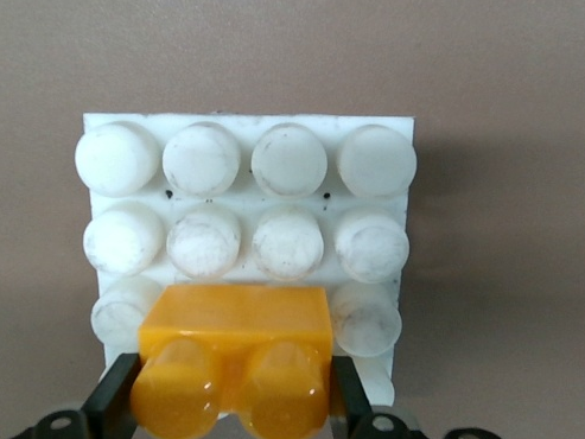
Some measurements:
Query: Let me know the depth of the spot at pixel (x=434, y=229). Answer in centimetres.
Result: Estimated at 19.9 cm.
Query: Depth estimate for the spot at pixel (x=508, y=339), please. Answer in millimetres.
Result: I'd say 215 mm.
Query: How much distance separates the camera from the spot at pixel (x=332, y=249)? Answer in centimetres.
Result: That's 18.7 cm.
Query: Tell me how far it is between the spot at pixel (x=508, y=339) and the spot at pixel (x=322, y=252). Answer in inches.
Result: Approximately 4.0 in.
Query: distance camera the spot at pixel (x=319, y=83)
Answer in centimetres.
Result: 18.0 cm.
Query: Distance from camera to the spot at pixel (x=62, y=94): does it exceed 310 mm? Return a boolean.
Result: False
